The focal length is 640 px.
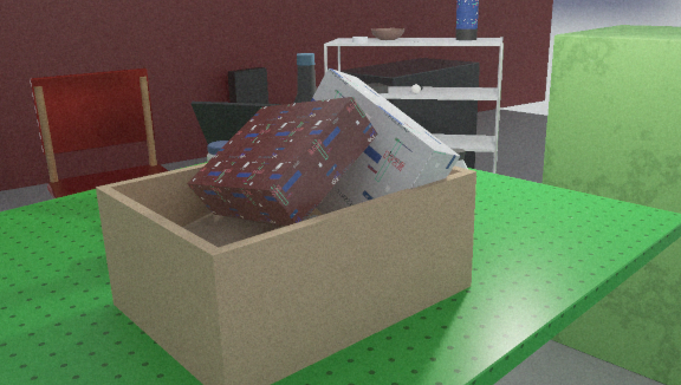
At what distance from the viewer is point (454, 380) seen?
2.265 ft

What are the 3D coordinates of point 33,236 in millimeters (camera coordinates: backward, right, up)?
(-1123, -543, -79)

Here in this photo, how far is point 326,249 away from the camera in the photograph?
701 mm

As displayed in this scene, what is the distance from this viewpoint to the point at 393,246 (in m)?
0.77

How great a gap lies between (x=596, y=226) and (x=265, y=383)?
0.69 metres

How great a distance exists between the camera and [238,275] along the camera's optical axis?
63.0 centimetres

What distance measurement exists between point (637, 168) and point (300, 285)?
1.42m

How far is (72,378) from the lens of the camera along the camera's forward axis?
711 mm

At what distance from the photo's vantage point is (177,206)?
0.89 m

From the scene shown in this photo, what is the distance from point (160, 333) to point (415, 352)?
0.30 meters

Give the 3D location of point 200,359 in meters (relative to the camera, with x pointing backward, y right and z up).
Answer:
(-0.685, -0.151, -0.181)

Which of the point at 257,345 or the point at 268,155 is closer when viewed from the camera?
the point at 257,345

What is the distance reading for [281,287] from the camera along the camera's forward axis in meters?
0.67

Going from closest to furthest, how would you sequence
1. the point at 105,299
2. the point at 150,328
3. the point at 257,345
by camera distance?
the point at 257,345, the point at 150,328, the point at 105,299

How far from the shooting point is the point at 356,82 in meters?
0.90

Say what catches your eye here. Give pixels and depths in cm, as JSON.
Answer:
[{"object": "box", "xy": [284, 161], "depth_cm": 74.7}]

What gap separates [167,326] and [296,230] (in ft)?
0.68
